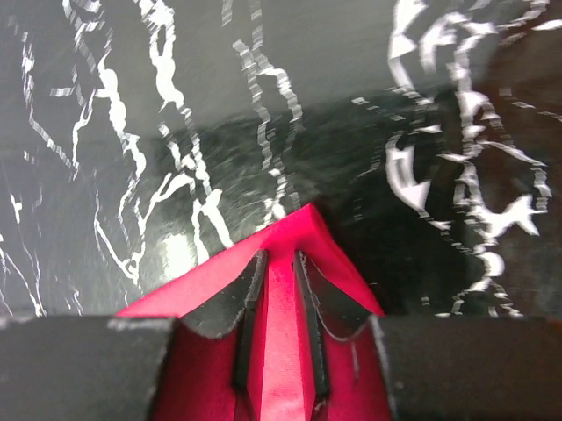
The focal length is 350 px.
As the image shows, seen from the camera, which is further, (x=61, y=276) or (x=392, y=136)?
(x=61, y=276)

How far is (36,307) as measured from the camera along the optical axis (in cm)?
22.1

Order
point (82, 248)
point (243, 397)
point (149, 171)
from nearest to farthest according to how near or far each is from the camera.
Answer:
point (243, 397)
point (149, 171)
point (82, 248)

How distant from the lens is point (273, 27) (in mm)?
138

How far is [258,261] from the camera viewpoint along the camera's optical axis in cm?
12.8

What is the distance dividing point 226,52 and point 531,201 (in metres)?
0.133

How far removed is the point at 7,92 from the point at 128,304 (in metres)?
0.137

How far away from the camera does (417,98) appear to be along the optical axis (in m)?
0.126

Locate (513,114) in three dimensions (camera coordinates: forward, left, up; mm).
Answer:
(118, -79, 35)

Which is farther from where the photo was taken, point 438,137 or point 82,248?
point 82,248

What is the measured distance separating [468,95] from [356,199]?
2.16 inches

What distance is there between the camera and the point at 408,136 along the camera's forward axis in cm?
13.0

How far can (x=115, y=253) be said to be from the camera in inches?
7.46

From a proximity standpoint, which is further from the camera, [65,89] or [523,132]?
[65,89]

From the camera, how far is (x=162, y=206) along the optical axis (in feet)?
0.567

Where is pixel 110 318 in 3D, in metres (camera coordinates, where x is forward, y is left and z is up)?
(0.034, 0.018, -0.011)

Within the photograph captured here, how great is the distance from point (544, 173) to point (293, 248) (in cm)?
9.6

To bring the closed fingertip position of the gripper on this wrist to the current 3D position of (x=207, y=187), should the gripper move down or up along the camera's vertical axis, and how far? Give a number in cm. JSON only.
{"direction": "up", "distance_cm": 3.2}

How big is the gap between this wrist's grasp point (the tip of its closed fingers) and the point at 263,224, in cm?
1.8

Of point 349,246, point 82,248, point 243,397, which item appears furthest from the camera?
point 82,248

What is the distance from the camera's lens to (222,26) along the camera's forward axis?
14.4 cm

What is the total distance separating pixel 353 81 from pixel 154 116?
95mm

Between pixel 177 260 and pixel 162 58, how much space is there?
97mm

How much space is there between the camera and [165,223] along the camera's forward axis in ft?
0.572

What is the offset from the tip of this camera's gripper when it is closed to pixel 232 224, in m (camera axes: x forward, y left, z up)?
(0.013, 0.023, 0.015)

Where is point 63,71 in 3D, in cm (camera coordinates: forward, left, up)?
(17.6, 11.4, 7.4)

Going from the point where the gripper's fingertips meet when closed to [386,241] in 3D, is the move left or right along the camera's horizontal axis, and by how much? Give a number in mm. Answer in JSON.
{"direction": "right", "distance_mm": 44}
